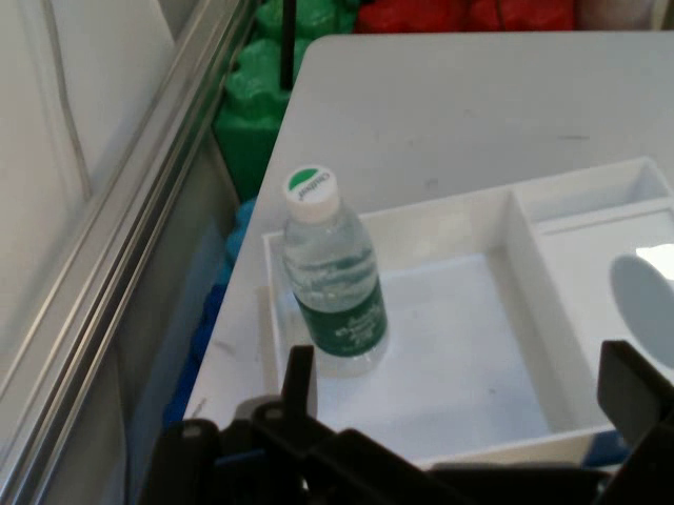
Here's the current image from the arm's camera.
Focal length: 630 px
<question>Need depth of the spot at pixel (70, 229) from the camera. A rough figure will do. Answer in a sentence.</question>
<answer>Measured from the camera, the spot at pixel (70, 229) is 67 cm away.</answer>
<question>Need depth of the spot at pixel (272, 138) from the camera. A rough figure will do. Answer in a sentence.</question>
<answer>Measured from the camera, the spot at pixel (272, 138) is 83 cm away.</answer>
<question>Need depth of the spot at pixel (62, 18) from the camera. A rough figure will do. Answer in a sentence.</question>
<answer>Measured from the camera, the spot at pixel (62, 18) is 64 cm away.</answer>
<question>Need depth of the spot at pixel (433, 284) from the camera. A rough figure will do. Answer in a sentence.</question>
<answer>Measured from the camera, the spot at pixel (433, 284) is 53 cm away.</answer>
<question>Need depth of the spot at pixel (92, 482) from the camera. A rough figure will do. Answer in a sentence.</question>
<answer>Measured from the camera, the spot at pixel (92, 482) is 77 cm away.</answer>
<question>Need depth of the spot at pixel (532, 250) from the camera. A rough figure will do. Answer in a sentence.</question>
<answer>Measured from the camera, the spot at pixel (532, 250) is 46 cm away.</answer>
